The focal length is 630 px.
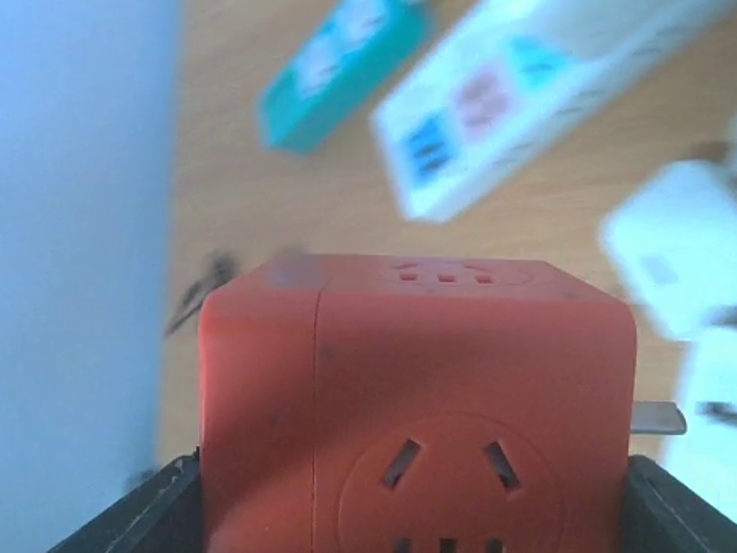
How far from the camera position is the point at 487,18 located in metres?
0.312

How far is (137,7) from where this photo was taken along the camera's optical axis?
72.8 centimetres

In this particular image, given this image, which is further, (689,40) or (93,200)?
(93,200)

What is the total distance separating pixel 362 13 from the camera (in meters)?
0.391

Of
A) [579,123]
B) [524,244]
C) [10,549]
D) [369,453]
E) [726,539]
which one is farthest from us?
[10,549]

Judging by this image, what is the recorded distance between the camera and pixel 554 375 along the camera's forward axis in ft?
0.269

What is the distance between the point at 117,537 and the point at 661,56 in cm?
28.0

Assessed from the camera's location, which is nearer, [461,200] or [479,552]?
[479,552]

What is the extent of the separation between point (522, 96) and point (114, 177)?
552 millimetres

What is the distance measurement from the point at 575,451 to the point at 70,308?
0.699 m

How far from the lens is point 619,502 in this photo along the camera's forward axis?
0.077 meters

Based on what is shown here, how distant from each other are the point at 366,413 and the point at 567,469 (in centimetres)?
2.8

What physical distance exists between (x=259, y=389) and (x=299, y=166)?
1.394ft

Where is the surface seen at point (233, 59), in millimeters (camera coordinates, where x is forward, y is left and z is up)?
(593, 126, 203)

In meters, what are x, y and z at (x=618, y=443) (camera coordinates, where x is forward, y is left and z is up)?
(0.083, -0.034, -0.023)

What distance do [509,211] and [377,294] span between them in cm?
25.9

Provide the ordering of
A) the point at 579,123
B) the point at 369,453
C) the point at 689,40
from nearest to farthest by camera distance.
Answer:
the point at 369,453
the point at 689,40
the point at 579,123

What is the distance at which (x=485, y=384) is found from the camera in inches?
3.26

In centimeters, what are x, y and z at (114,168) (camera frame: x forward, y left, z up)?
(71.4, 28.3, 12.1)

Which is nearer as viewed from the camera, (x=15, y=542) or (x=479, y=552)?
(x=479, y=552)

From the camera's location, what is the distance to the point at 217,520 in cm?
8.1

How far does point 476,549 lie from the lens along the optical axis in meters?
0.085

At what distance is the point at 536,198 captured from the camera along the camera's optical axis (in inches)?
12.57
